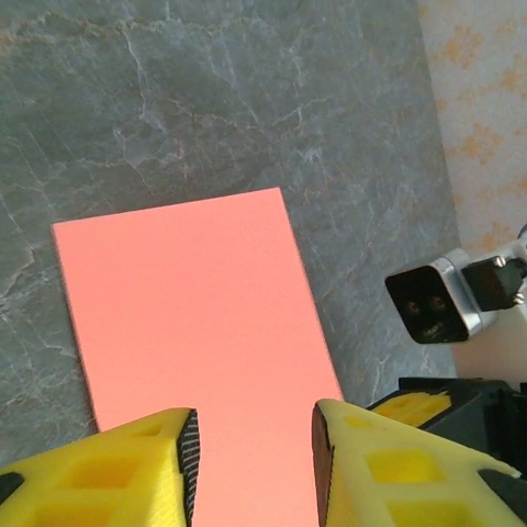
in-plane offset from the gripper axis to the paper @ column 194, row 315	Left: 2.9 cm, down: 3.8 cm
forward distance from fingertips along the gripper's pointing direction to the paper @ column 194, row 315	10.2 cm
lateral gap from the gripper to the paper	Left: 2.9 cm
